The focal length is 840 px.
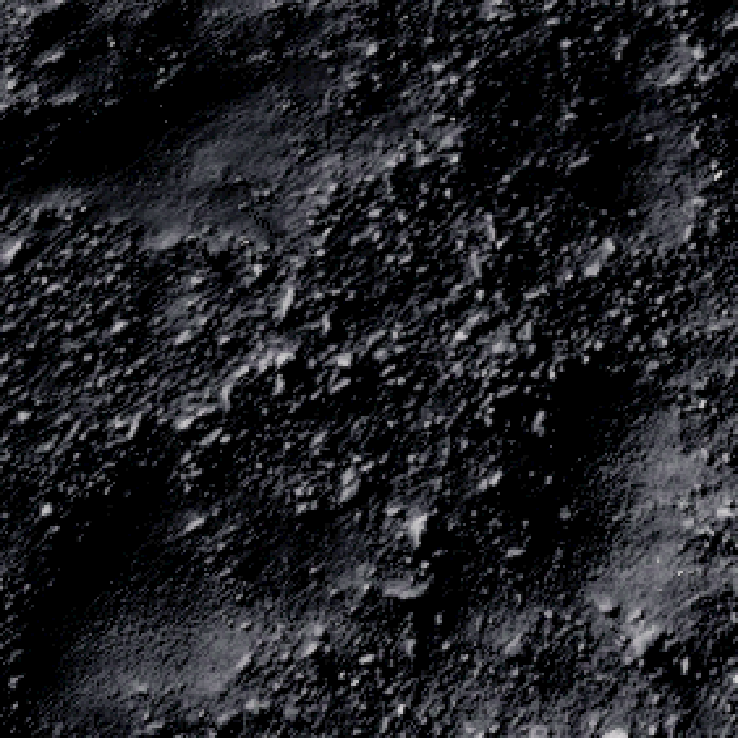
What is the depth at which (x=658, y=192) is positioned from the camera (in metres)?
4.23

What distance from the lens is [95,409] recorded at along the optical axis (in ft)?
13.5

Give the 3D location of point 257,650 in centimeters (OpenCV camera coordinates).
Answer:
(-46, 113, 354)

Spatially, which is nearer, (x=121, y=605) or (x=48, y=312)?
(x=121, y=605)

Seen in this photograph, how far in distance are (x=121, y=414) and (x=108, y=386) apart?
183mm

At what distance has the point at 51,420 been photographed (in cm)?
411

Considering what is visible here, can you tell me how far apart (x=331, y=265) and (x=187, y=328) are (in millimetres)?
798

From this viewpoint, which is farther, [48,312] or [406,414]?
[48,312]

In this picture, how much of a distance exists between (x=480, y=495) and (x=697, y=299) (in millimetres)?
1401

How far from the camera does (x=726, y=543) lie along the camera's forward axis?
11.4 feet

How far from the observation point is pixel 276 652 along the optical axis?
3.53m

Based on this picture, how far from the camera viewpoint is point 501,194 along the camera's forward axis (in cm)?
433

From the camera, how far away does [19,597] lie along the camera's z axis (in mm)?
3755

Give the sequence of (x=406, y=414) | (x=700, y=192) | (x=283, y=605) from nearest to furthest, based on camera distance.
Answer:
(x=283, y=605)
(x=406, y=414)
(x=700, y=192)

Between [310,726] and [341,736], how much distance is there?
0.42 ft

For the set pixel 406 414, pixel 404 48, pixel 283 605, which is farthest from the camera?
pixel 404 48

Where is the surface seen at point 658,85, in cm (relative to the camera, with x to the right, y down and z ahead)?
(159, -158, 452)

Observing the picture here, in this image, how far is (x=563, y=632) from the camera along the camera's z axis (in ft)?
11.2

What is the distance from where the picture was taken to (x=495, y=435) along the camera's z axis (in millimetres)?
3793

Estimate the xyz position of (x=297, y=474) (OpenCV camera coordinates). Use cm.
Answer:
(-33, 46, 383)

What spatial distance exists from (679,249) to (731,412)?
853 millimetres

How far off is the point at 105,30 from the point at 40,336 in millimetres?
2257

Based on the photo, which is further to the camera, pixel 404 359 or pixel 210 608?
pixel 404 359
